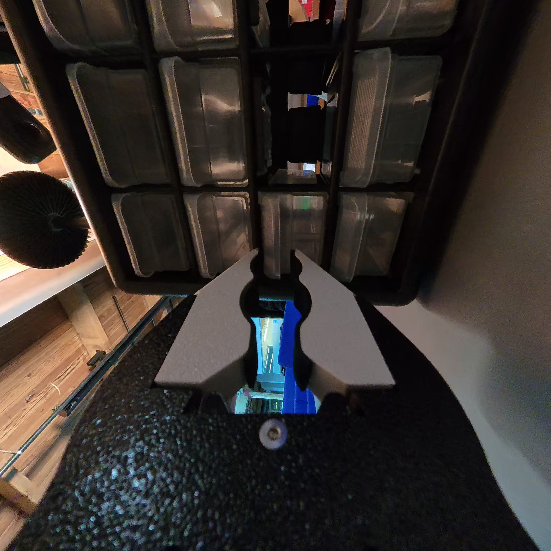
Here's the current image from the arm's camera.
**From where the camera stands, is the spot at pixel [296, 405] or the black cabinet at pixel [429, 209] closer?**
black cabinet at pixel [429, 209]

**What's the difference between how far the spot at pixel [31, 316] is and how far the spot at pixel [10, 305] is from the camera? In cm, please. Leave out the unit.**
87.0

**How far away from the viewer does the spot at pixel [414, 360] sit? In cm, please. Leave out the unit.**
7.0

**What's the camera depth reading for the spot at pixel [441, 199]? In cm, please. Leave out the unit.**
11.8

**What is the depth value of the spot at pixel [507, 26]? In cm, please. Leave out the unit.**
8.8

